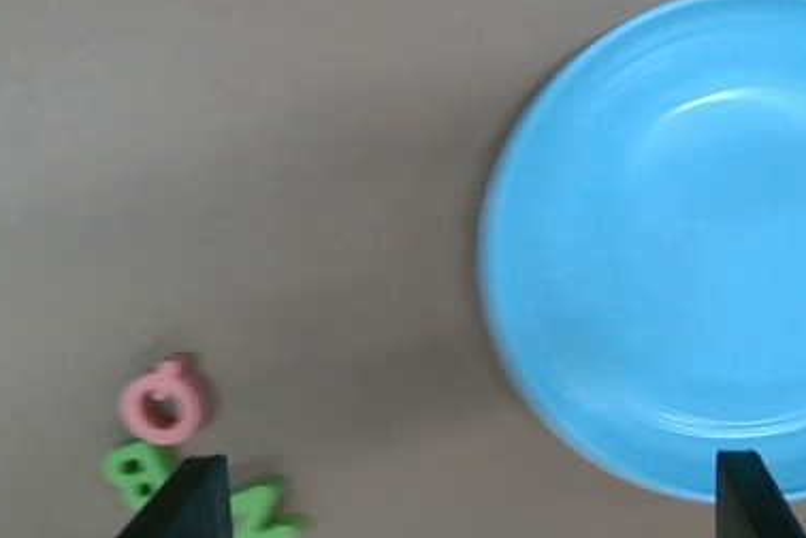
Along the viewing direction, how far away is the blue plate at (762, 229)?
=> 31.8 centimeters
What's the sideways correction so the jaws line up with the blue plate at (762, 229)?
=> Right by 10.3 centimeters
